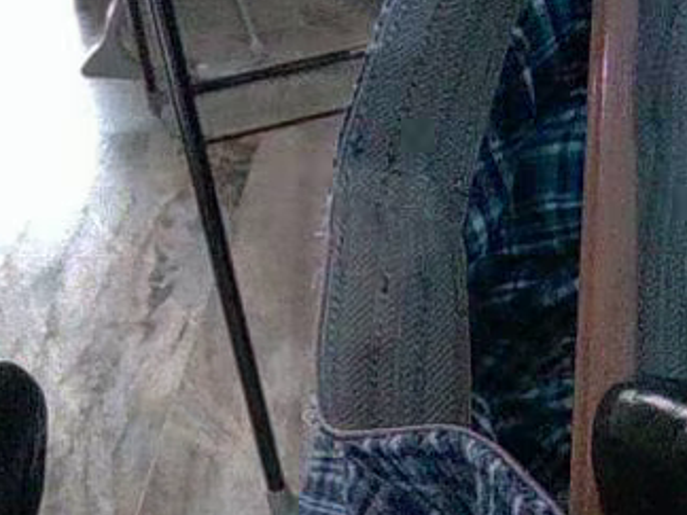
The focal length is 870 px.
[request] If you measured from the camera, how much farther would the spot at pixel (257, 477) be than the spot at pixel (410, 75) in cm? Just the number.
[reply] 69.9
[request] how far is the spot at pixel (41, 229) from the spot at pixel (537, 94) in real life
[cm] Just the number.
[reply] 110.0
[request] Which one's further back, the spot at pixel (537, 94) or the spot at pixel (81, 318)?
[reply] spot at pixel (81, 318)
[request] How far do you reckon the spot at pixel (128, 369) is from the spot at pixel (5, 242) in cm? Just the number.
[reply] 31.6
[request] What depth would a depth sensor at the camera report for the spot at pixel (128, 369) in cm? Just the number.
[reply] 98.7
